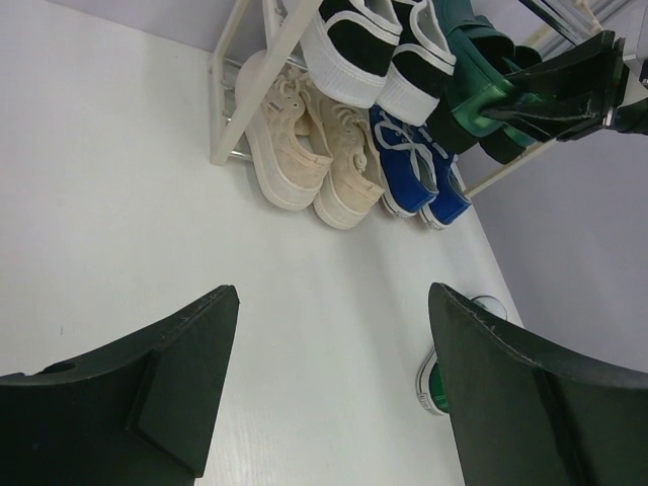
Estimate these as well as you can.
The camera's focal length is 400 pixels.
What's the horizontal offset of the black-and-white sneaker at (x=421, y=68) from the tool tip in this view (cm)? right 8.9 cm
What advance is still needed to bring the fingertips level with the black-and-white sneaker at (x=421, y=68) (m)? 0.311 m
